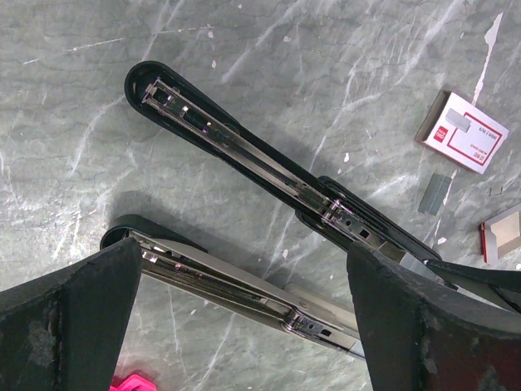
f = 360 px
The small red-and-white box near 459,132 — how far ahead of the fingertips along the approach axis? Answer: 0.124 m.
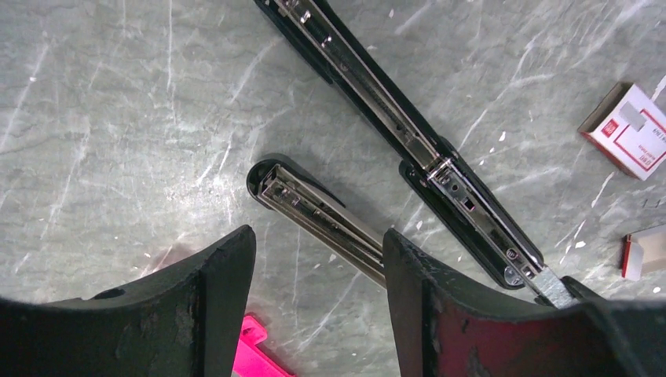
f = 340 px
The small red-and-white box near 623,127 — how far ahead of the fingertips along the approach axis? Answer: 0.097 m.
